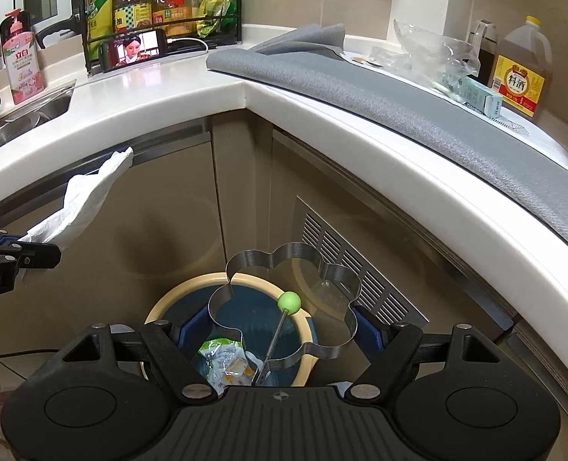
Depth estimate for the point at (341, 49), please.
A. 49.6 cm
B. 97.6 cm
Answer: A
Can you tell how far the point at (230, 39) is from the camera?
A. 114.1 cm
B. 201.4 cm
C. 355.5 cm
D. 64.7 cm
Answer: D
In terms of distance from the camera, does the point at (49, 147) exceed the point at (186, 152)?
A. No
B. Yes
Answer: A
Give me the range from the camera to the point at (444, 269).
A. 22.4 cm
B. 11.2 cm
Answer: A
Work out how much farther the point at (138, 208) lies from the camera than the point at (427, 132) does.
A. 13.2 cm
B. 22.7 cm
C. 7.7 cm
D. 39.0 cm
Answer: A
